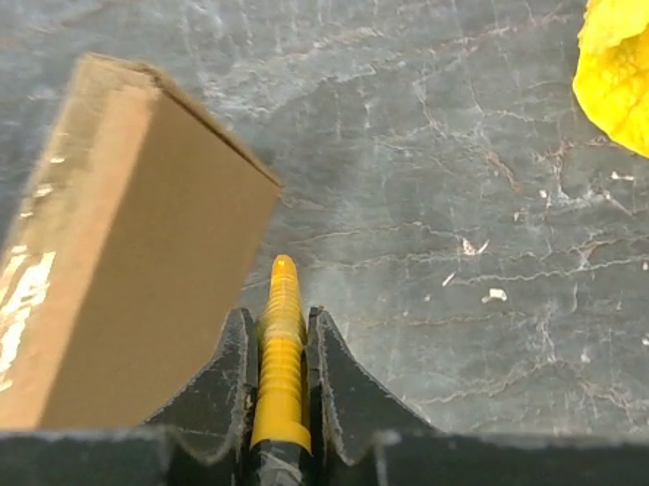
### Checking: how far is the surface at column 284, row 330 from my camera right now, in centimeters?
12.7 centimeters

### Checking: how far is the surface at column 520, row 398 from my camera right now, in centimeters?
25.9 centimeters

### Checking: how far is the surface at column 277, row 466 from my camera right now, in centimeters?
8.1 centimeters

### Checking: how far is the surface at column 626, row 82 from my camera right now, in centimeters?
26.2 centimeters

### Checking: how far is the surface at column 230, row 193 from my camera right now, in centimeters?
24.6 centimeters

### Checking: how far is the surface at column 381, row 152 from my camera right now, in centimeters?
29.3 centimeters

